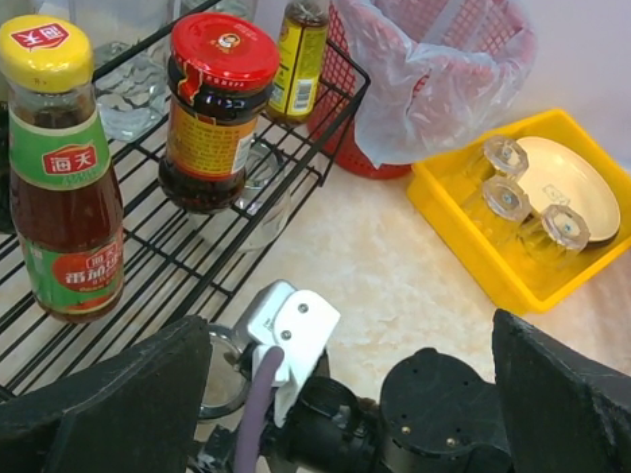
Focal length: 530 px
<question>From the jaws, how far left or right is the red lid, in meters? A rough figure will do. Format: JSON Positive means left.</question>
<answer>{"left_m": 0.08}</answer>
<question>From the tips of the fingers, how far forward along the approach axis is the red lid, in meters? A rough figure will do. Format: JSON</question>
<answer>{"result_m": 0.22}</answer>
